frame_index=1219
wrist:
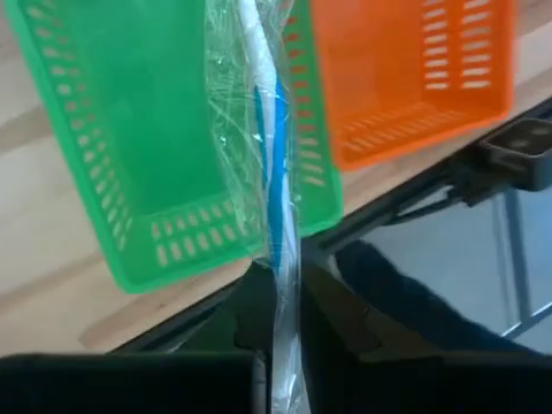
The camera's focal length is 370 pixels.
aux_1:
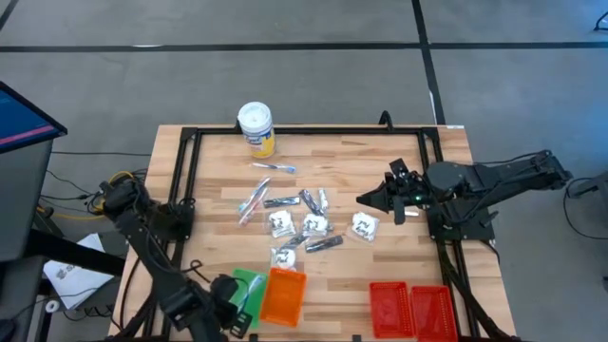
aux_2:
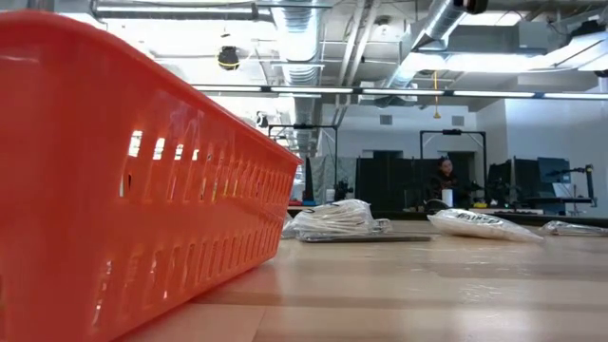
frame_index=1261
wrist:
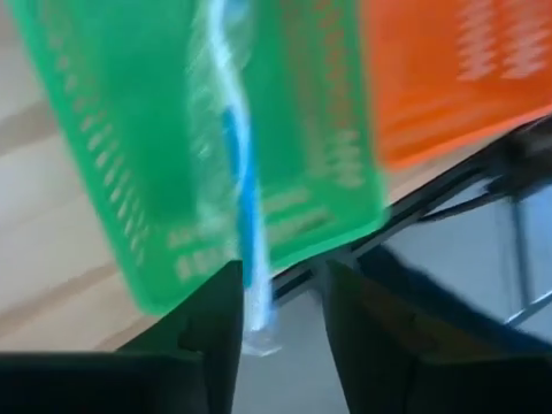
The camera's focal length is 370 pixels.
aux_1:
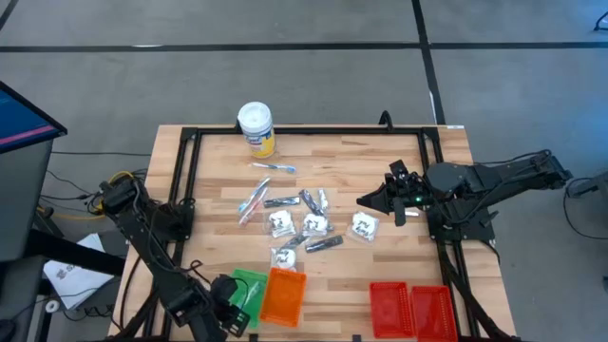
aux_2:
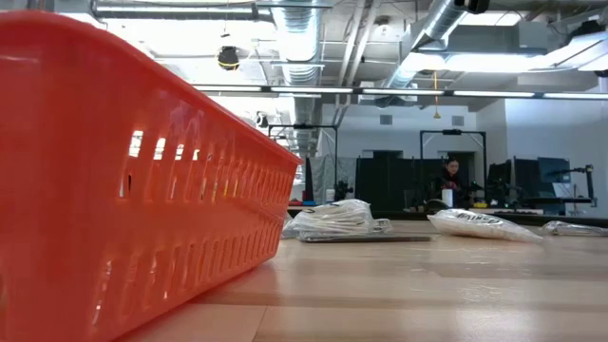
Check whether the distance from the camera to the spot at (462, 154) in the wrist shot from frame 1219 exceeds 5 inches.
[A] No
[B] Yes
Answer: [B] Yes
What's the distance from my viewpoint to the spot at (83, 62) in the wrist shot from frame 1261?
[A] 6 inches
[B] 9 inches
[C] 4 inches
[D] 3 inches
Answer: [A] 6 inches
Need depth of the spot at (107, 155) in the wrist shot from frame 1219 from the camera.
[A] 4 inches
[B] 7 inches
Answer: [B] 7 inches
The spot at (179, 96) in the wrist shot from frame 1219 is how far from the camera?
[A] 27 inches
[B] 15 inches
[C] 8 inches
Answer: [C] 8 inches
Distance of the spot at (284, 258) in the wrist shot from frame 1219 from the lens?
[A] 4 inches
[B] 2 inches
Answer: [A] 4 inches
